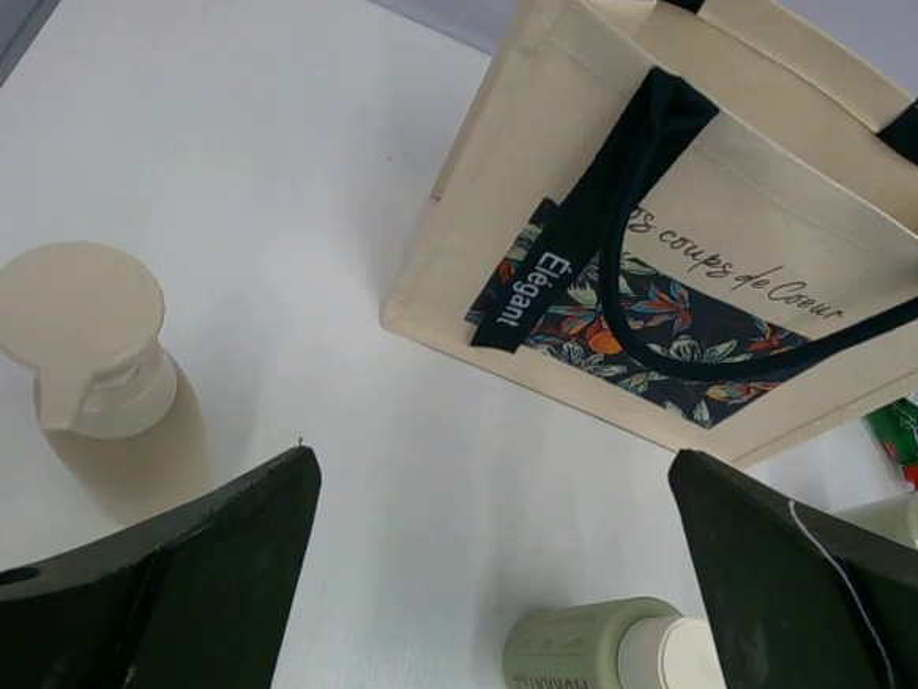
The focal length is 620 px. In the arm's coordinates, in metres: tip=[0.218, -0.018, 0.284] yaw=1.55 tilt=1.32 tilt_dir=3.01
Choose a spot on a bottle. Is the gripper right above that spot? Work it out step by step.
Bottle: pixel (82, 308)
Where the gripper would land: (324, 584)
Gap right in the picture ≈ -0.114 m
Gap up in the picture ≈ 0.058 m
Picture right, in the arm's axes = (cos(yaw), sin(yaw)) = (cos(1.55), sin(1.55)) = (0.021, 1.000)
Picture up, in the arm's axes = (-sin(yaw), cos(yaw)) = (-1.000, 0.021)
Move = gap right · picture right + gap up · picture up = -0.114 · (0.021, 1.000) + 0.058 · (-1.000, 0.021) = (-0.060, -0.113) m
Goal = tip + move = (0.218, -0.018) + (-0.060, -0.113) = (0.158, -0.131) m
Length of the move = √((-0.060)² + (-0.113)²) = 0.128 m
Lined up (within 0.02 m)? 0.128 ≥ 0.02, so no
